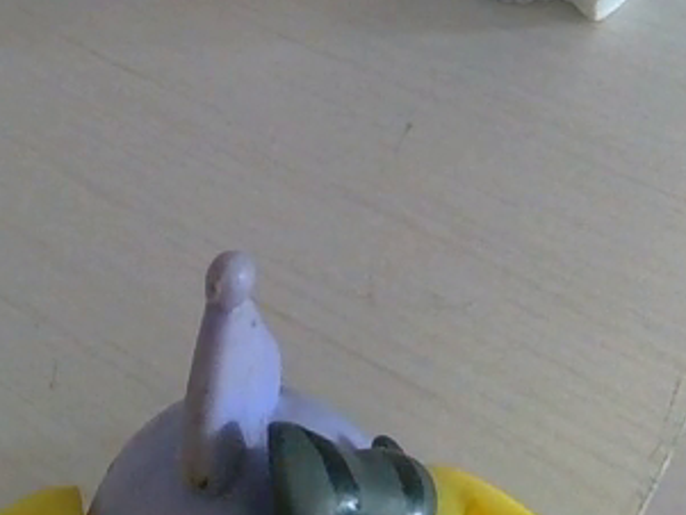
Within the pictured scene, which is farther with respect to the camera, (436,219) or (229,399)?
(436,219)

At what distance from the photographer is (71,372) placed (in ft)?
0.457

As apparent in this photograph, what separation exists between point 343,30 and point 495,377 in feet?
0.203

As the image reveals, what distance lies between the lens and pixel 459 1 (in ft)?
0.486

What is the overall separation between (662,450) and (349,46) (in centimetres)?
7.6

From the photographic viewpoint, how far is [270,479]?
0.078 metres

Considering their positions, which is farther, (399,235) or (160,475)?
(399,235)

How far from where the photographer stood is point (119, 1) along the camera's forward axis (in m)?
0.159

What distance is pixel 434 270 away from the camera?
5.35 inches

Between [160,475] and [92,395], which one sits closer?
[160,475]

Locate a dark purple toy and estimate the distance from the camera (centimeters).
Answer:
[213,500], 7.7 centimeters

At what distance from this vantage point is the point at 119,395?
0.137 m

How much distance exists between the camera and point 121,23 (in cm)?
15.8

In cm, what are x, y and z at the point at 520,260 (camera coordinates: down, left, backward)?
(0.0, -2.5, -13.4)

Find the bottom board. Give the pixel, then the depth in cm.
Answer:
(74, 74), 15.6 cm

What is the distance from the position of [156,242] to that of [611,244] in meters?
0.069

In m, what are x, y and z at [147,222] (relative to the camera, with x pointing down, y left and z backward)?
(-0.006, 0.032, -0.145)

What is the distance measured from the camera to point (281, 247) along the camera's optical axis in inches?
5.52
